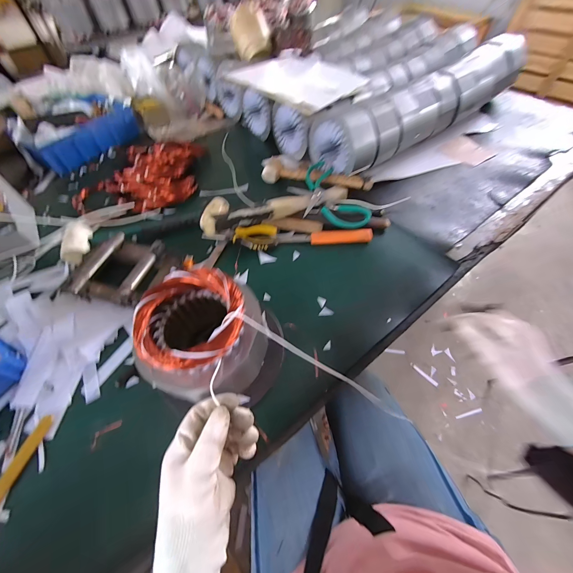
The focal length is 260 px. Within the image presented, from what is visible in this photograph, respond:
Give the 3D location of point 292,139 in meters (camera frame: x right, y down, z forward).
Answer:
(0.016, -0.398, 0.717)

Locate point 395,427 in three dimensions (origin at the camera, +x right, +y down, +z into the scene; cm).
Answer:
(21.3, 27.6, 51.8)

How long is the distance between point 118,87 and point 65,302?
95.0 cm

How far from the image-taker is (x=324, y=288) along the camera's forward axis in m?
0.49

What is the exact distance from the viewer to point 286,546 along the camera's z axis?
0.42 meters

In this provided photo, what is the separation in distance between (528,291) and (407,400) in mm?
1005

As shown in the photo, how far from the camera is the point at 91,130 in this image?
0.78 metres

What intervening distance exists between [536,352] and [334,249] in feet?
1.10

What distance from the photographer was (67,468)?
35.6 cm

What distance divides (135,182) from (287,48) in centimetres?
69.3

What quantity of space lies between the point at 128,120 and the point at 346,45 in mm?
821

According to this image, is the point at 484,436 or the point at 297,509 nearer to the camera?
the point at 297,509

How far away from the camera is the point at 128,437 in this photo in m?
0.40

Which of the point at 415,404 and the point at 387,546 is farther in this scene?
the point at 415,404

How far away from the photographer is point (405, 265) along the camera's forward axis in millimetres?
508

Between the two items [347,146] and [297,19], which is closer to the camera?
[347,146]

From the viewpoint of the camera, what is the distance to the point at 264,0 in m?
1.24

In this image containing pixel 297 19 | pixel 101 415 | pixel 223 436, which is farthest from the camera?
pixel 297 19

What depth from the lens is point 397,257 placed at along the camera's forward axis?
519mm

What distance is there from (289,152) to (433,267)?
1.657 feet

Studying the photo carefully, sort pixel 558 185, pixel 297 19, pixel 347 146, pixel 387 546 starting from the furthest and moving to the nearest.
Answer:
pixel 297 19 → pixel 558 185 → pixel 347 146 → pixel 387 546

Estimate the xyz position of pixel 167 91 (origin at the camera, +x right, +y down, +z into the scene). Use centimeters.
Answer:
(-44.1, -72.1, 97.8)

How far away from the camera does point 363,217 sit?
55.7 cm
